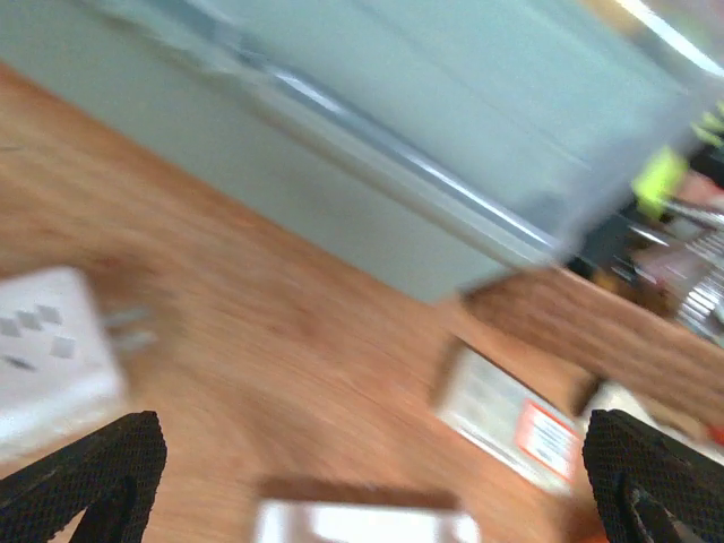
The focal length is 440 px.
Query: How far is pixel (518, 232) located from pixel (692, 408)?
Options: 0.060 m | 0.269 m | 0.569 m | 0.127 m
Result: 0.269 m
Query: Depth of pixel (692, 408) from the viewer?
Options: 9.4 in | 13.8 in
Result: 13.8 in
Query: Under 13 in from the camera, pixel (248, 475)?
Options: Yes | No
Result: Yes
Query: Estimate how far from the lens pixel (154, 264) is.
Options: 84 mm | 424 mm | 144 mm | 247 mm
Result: 247 mm
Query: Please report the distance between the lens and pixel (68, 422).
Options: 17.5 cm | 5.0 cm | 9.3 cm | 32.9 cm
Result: 17.5 cm
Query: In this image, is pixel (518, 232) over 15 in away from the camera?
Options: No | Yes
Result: No
